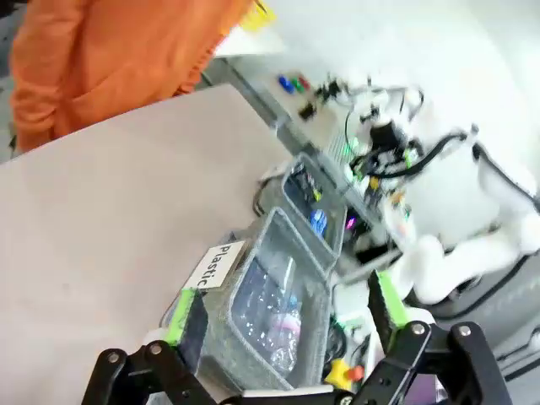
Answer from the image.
pixel 251,75 or pixel 72,381 in front - Pixel 72,381.
pixel 211,243 z-depth - 53 cm.
camera-to-pixel 87,317 distance - 30 cm.
pixel 289,359 distance from viewpoint - 49 cm.
